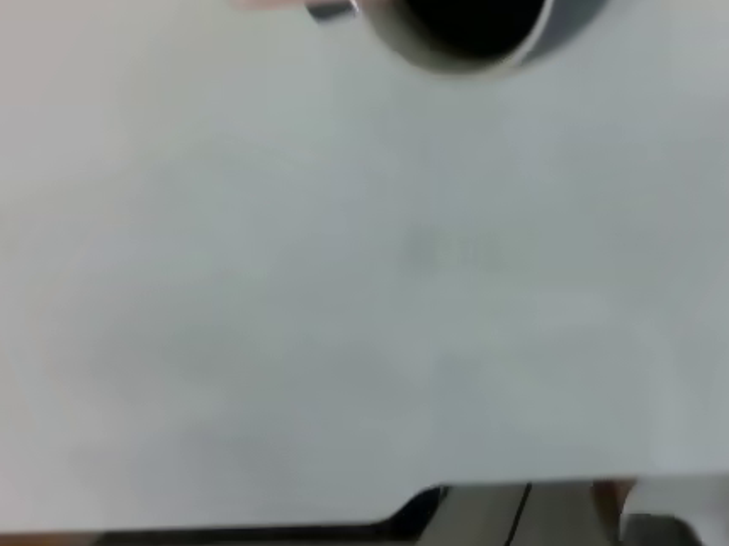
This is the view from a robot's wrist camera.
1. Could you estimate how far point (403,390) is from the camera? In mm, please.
583
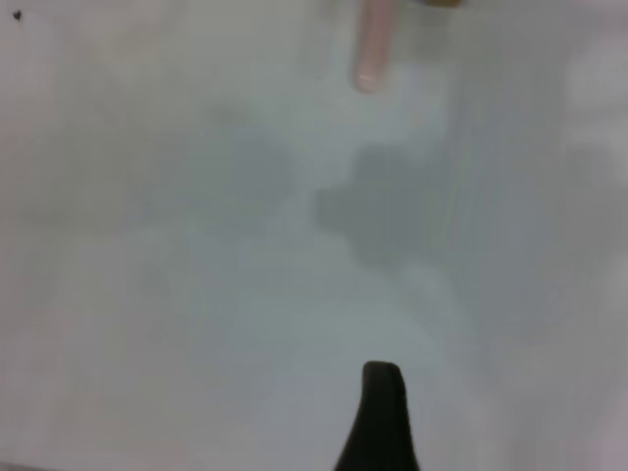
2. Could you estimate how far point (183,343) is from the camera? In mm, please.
326
